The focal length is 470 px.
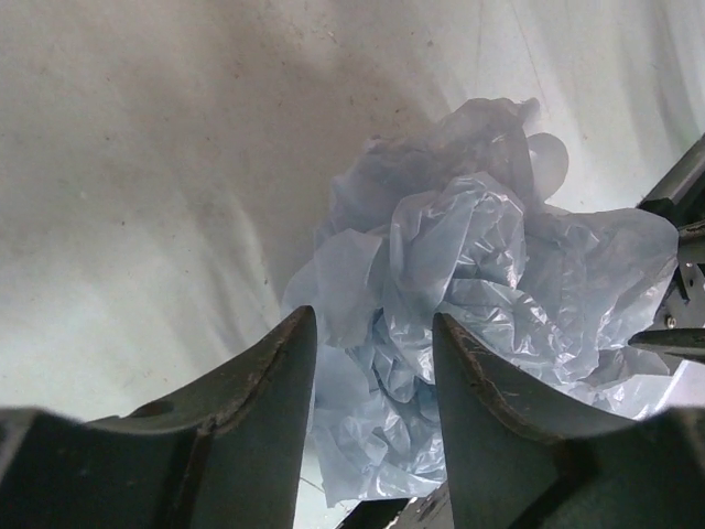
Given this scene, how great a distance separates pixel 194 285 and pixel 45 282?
4.7 centimetres

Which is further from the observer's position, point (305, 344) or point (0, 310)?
point (0, 310)

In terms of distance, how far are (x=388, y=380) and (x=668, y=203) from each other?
1.002 ft

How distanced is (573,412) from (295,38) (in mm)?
190

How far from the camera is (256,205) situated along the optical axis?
196 mm

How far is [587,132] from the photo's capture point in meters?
0.314

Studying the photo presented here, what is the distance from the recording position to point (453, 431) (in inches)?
3.94

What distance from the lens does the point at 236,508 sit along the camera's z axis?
0.222 feet

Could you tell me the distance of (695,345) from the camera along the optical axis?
0.162 m

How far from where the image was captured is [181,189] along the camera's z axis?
0.181 m

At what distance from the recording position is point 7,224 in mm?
154

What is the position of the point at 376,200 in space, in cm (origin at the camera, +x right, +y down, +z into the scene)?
(0.8, -2.2, 16.4)

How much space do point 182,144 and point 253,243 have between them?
0.046m

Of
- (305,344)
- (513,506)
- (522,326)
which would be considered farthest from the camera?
(522,326)

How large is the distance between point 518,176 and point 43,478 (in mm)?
172

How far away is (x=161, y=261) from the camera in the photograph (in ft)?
0.581

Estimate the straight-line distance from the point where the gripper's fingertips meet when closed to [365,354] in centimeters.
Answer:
1.7

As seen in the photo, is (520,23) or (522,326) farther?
(520,23)

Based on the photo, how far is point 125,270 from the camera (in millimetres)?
171

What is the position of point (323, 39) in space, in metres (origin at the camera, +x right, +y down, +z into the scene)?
(-0.013, -0.100, 0.212)

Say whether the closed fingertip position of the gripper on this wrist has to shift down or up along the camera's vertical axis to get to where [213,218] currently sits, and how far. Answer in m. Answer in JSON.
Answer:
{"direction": "up", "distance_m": 0.036}

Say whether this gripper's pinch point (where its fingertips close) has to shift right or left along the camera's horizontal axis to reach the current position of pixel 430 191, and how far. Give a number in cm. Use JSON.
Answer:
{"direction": "right", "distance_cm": 1.9}

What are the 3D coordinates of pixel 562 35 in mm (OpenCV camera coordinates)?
(137, -149, 301)

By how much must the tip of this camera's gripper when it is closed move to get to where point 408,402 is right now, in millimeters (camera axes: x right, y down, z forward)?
(16, 37, 39)

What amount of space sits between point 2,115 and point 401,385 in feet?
0.527

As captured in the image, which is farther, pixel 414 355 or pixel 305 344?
pixel 414 355

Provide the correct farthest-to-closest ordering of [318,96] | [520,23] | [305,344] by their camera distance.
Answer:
[520,23] > [318,96] > [305,344]
